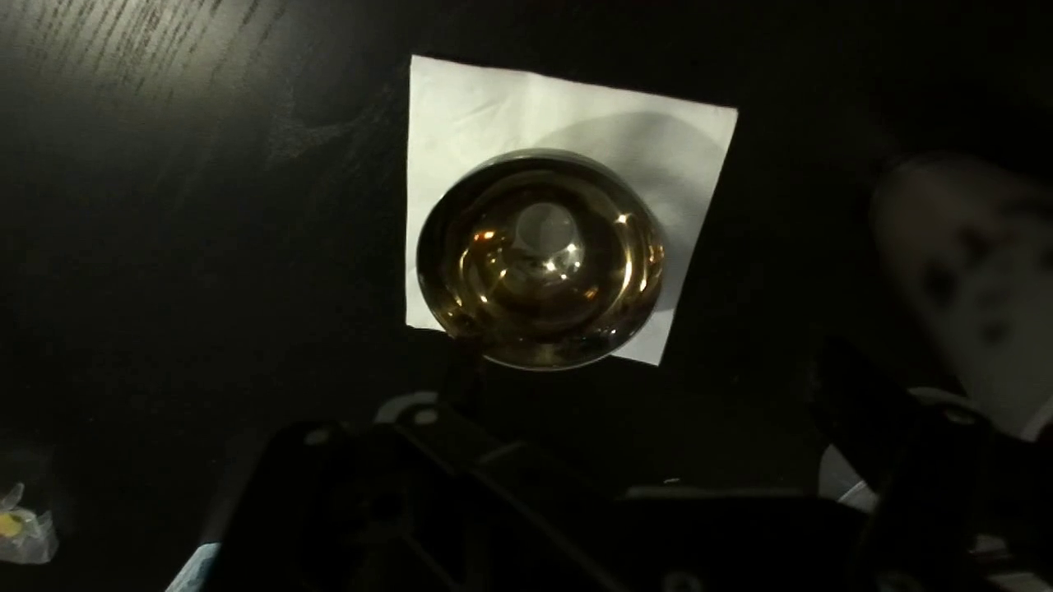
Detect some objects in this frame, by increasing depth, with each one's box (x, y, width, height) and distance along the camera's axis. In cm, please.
1. white paper napkin: [406, 56, 331, 309], 31.6 cm
2. clear plastic wrapper: [0, 483, 58, 81], 54.0 cm

